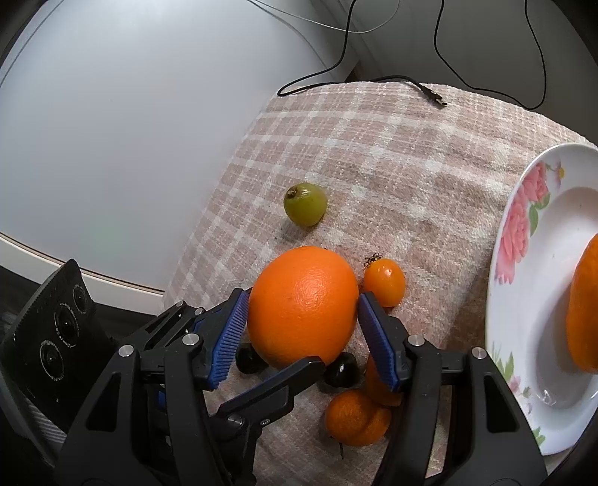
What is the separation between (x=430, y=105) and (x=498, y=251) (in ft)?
0.478

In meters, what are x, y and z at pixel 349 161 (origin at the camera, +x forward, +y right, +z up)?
(0.185, 0.041, 0.063)

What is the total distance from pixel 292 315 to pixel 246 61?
35.3cm

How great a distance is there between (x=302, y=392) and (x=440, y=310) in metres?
0.110

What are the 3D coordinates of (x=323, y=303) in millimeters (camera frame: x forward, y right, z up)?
(108, 11, -33)

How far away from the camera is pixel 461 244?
4.64 inches

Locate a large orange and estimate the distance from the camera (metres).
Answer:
[303,307], 0.107 metres

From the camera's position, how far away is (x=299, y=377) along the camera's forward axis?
0.090 metres

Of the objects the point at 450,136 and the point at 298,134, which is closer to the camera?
the point at 450,136

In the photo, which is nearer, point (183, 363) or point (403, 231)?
point (183, 363)

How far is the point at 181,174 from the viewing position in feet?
0.914

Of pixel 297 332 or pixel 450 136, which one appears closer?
pixel 297 332

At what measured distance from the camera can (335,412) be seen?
95 millimetres

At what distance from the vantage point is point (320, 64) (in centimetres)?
36.3

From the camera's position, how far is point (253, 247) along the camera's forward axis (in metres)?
0.213

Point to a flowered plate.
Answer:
(523, 262)

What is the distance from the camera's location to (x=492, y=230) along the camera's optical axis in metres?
0.107

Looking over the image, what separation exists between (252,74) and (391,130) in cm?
24.8

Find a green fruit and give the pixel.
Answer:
(305,204)

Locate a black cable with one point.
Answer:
(430, 92)

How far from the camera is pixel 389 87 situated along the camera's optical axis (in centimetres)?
18.4
